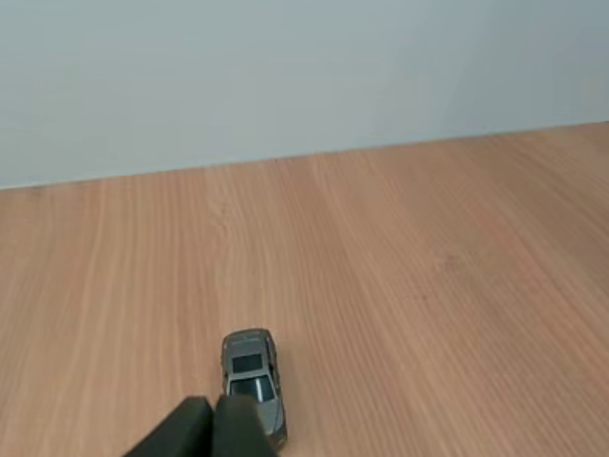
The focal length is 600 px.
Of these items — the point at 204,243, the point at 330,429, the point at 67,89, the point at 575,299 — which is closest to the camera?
the point at 330,429

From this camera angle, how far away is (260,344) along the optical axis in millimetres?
284

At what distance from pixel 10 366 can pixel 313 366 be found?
15.7cm

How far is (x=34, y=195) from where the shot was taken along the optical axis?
456 mm

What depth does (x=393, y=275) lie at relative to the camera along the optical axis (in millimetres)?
361

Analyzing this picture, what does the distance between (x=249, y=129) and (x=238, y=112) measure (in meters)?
0.017

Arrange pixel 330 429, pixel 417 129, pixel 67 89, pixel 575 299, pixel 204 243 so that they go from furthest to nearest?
pixel 417 129 > pixel 67 89 > pixel 204 243 > pixel 575 299 > pixel 330 429

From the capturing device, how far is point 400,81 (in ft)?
1.580

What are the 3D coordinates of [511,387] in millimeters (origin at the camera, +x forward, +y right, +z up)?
(285, 98, -76)

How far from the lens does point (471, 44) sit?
1.566ft

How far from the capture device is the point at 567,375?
0.291 metres

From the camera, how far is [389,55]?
0.469 metres

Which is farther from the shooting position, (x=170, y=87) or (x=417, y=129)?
(x=417, y=129)

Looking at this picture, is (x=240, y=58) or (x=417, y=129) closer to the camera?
(x=240, y=58)

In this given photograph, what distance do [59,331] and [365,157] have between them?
273mm

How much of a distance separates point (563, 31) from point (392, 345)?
0.321 m

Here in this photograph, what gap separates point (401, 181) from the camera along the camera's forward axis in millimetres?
457

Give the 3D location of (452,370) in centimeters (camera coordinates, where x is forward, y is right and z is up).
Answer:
(29.6, 7.3, -7.0)

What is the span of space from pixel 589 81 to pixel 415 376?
0.349 m

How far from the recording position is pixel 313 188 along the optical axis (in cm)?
45.2

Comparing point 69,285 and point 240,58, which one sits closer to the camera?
point 69,285

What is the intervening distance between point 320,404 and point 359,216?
16.7 cm

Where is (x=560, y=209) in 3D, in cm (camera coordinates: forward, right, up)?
(41.9, 17.5, 1.3)
